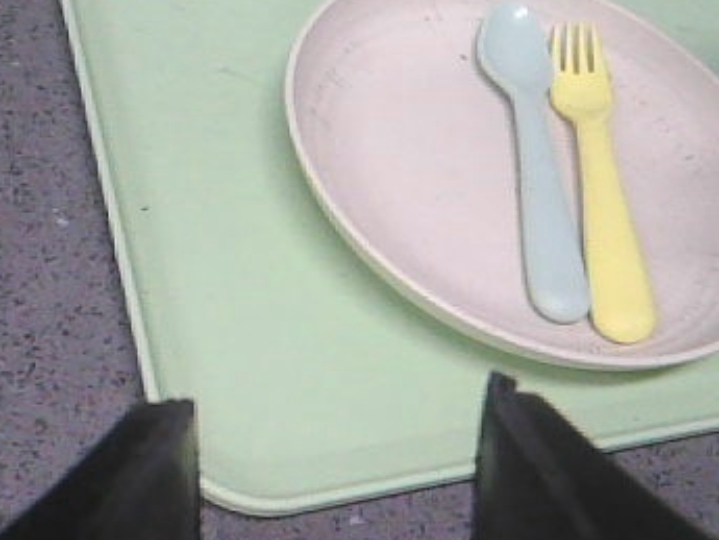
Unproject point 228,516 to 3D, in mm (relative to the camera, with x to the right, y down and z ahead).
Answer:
(-37, 70, 293)

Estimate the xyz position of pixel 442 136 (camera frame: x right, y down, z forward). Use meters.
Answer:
(0.033, -0.053, 0.405)

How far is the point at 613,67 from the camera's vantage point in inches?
17.72

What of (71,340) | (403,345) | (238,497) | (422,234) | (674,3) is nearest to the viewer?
(238,497)

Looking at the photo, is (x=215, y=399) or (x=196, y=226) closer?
(x=215, y=399)

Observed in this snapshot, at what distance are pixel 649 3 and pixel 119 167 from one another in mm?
292

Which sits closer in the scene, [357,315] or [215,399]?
[215,399]

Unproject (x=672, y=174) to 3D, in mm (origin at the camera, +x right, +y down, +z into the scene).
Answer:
(129, -40, 425)

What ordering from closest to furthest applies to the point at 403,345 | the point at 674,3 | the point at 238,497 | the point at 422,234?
the point at 238,497
the point at 403,345
the point at 422,234
the point at 674,3

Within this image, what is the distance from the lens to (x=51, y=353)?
30.8 centimetres

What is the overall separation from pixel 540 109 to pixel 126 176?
17.1 centimetres

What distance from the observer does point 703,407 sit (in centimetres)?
36.0

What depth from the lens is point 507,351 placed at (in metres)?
0.332

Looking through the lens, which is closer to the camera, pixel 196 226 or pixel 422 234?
pixel 196 226

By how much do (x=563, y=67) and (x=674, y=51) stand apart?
0.153ft

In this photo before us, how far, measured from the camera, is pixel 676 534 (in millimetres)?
86

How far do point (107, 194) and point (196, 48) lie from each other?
96mm

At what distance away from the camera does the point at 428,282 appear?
35.6 cm

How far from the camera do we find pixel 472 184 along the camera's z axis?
393mm

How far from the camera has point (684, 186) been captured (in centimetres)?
42.1

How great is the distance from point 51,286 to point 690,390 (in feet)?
0.722

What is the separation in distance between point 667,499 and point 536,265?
0.293ft

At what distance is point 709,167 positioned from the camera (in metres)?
0.425
